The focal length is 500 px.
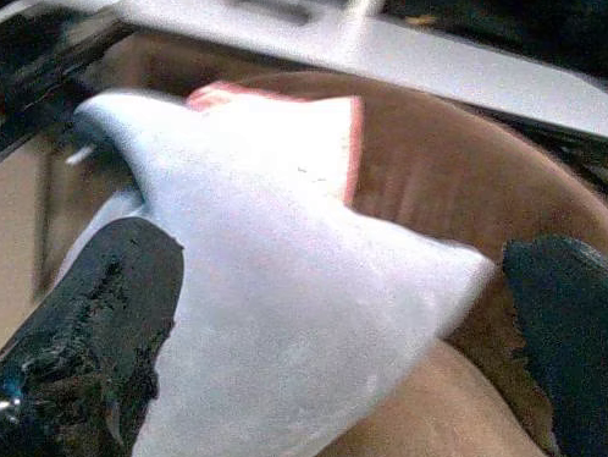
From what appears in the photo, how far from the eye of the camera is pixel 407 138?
0.85m

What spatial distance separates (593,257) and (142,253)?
7.6cm

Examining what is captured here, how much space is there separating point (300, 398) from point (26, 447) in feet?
0.88

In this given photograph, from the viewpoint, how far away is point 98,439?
6.7 centimetres

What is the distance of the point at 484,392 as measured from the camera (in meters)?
0.84

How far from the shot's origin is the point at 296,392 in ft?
1.01

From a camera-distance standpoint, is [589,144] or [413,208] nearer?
[413,208]

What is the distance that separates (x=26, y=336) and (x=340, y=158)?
684 millimetres

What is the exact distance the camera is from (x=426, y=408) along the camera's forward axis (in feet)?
2.48

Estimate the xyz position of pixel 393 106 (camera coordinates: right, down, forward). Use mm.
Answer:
(157, -213, 863)

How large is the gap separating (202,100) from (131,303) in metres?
0.58

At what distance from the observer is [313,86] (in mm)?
839

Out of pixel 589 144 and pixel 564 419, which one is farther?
pixel 589 144

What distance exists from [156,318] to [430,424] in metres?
0.73

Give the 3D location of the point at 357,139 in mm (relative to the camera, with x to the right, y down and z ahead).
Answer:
(89, -149, 835)

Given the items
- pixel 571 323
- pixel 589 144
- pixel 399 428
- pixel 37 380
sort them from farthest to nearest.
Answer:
pixel 589 144 → pixel 399 428 → pixel 571 323 → pixel 37 380

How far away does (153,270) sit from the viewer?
0.286 feet

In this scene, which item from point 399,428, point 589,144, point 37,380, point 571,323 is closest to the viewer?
point 37,380

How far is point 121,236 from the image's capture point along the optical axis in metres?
0.09

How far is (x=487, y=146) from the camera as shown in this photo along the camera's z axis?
87.0 centimetres

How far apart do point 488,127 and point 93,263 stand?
3.022 ft

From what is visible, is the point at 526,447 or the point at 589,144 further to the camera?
the point at 589,144

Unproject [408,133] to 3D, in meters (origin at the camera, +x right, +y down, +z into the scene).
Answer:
(0.180, -0.164, 0.855)
